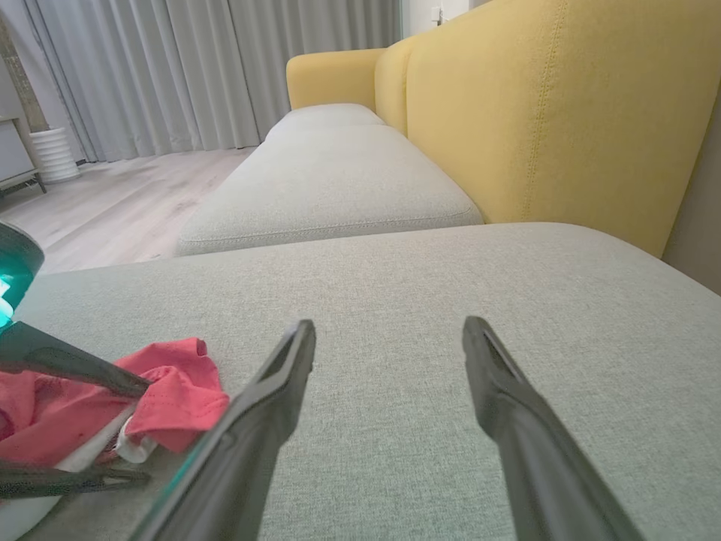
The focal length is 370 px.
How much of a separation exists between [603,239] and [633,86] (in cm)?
24.7

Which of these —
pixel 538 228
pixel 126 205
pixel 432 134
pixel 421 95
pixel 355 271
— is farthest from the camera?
pixel 126 205

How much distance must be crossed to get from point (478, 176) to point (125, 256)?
1384 millimetres

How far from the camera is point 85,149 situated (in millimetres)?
3550

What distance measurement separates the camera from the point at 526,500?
0.059 m

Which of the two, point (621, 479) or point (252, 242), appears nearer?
point (621, 479)

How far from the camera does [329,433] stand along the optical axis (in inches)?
8.05

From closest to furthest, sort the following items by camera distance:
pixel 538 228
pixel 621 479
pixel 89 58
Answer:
pixel 621 479, pixel 538 228, pixel 89 58

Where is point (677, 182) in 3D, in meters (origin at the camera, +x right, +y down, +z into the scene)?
(0.519, -0.145, 0.576)

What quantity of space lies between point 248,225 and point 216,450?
2.007ft

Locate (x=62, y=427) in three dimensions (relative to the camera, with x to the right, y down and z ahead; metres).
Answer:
(-0.152, 0.080, 0.187)

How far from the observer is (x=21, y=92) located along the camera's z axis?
282.1 centimetres

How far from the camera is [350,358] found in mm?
254

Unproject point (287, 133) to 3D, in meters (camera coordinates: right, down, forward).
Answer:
(-0.276, -0.518, 1.468)

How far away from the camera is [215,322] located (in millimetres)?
302

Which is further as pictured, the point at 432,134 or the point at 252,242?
the point at 432,134

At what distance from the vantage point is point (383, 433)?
0.662ft

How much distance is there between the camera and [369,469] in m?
0.184

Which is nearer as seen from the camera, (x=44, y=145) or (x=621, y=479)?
(x=621, y=479)

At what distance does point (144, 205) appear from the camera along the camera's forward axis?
2108mm

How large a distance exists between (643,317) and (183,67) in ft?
12.884

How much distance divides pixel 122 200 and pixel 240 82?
67.76 inches

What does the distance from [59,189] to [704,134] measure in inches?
135.34
